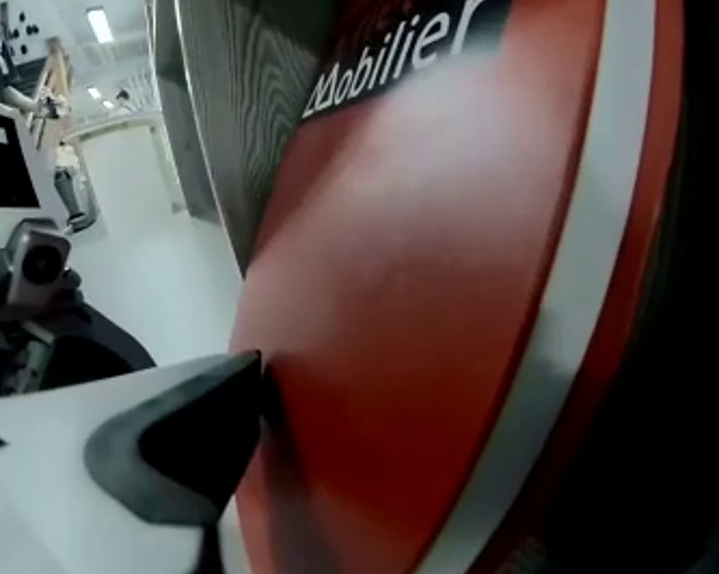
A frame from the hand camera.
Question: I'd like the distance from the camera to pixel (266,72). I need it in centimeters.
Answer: Pixel (266,72) sits about 16.3 cm away.

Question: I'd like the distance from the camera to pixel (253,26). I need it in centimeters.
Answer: Pixel (253,26) sits about 14.7 cm away.

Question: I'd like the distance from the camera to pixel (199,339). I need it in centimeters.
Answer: Pixel (199,339) sits about 29.4 cm away.

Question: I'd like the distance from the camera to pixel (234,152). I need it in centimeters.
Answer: Pixel (234,152) sits about 17.4 cm away.

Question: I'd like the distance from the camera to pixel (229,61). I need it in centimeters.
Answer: Pixel (229,61) sits about 15.0 cm away.

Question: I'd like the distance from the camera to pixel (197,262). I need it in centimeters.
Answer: Pixel (197,262) sits about 46.7 cm away.

